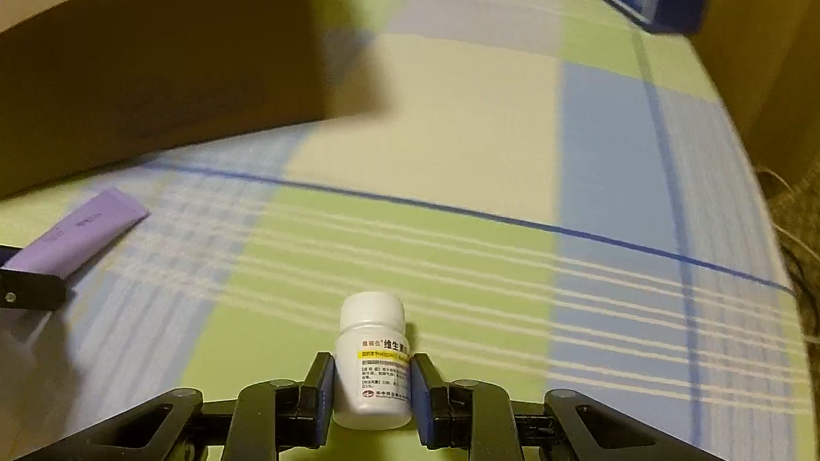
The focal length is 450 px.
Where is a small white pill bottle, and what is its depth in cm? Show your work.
Location: (370, 395)
Edges: (335, 360), (408, 360)
Apparent size = 408 - 335 = 73 px
True size ~ 2.2 cm
Depth = focal length * true size / apparent size = 450 * 2.2 / 73 = 13.6 cm
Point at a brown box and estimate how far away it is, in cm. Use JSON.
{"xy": [166, 55], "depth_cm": 20.3}
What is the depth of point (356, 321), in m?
0.14
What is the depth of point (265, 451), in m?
0.07
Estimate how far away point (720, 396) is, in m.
0.15
